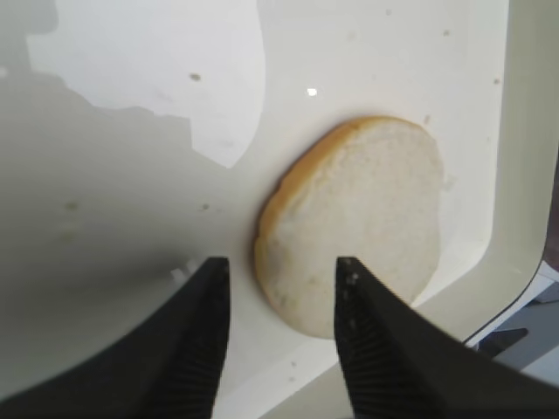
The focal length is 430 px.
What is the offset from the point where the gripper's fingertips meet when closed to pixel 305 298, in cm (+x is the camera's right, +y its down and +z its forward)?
(0.8, 1.3, 4.0)

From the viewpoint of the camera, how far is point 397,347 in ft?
0.24

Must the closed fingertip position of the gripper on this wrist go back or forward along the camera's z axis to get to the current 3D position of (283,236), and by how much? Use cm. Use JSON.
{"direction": "forward", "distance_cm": 2.5}

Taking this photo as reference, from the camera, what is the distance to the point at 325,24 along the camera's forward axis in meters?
0.14

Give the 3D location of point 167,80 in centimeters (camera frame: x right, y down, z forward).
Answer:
(-3.1, -2.9, 11.6)

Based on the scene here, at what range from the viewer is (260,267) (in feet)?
0.49

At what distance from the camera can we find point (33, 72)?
99 millimetres

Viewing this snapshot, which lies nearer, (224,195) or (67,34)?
(67,34)

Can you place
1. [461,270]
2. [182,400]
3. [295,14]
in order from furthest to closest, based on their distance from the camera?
[461,270] > [295,14] > [182,400]

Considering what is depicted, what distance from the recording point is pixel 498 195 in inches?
8.86

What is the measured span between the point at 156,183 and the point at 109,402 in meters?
0.08

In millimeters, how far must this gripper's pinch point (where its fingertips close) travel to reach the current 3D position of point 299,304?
43

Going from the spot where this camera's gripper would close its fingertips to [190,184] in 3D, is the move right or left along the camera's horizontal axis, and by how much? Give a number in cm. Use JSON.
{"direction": "left", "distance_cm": 2.8}

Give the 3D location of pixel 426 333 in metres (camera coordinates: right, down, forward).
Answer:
(0.026, 0.026, 0.078)

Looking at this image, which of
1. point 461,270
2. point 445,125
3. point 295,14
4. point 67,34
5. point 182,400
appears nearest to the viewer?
point 182,400

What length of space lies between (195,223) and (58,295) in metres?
0.04

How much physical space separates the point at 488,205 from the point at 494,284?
4.3cm

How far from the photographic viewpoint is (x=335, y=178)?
0.15 m

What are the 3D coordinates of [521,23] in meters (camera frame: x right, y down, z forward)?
(0.102, -0.070, 0.183)

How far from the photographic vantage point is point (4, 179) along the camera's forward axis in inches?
4.10

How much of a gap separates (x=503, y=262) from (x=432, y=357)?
0.629 ft

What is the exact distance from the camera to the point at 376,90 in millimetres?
157

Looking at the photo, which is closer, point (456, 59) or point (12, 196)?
point (12, 196)

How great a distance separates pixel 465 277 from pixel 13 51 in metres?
0.23

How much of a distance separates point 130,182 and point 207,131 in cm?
2.6

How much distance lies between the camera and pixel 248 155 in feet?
0.45

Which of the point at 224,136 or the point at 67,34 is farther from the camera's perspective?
the point at 224,136
